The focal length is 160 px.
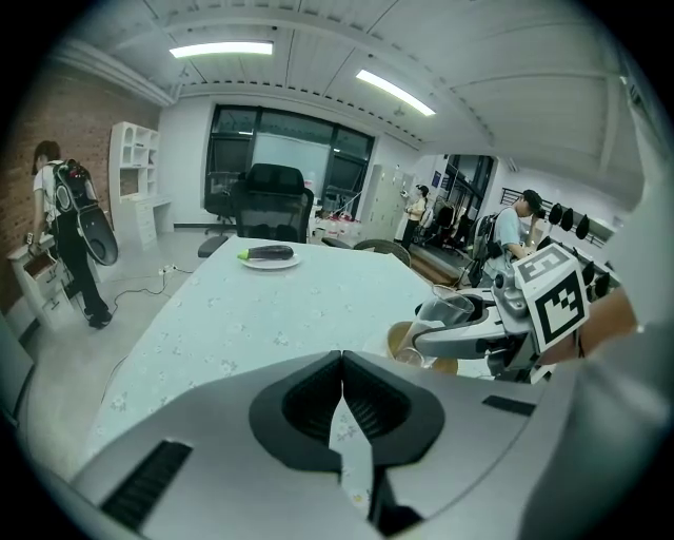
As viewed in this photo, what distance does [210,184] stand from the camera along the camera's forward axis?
251.0cm

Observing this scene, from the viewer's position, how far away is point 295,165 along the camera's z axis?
9.621 feet

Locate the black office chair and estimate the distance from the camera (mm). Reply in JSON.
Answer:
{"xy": [272, 199], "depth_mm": 860}

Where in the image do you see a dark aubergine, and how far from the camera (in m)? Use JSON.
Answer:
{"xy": [270, 255], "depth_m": 0.431}

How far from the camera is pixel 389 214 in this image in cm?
335.7

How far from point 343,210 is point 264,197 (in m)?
3.070

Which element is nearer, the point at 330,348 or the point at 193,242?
the point at 330,348

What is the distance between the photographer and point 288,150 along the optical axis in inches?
108.13

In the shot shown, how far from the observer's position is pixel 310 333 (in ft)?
0.835

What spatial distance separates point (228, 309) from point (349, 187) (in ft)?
12.781

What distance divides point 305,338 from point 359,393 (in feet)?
0.602

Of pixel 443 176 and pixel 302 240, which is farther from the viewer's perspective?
pixel 443 176

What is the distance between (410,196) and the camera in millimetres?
3266

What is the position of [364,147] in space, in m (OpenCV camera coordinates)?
(0.583, -2.940, 3.149)

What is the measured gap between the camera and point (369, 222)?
10.893 feet

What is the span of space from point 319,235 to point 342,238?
0.525 metres

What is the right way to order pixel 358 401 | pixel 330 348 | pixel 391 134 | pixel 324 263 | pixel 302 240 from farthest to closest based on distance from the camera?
pixel 391 134 > pixel 302 240 > pixel 324 263 > pixel 330 348 > pixel 358 401

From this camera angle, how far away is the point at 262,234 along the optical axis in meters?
0.905

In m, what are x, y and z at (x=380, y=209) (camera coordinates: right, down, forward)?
(0.878, -1.362, 3.248)
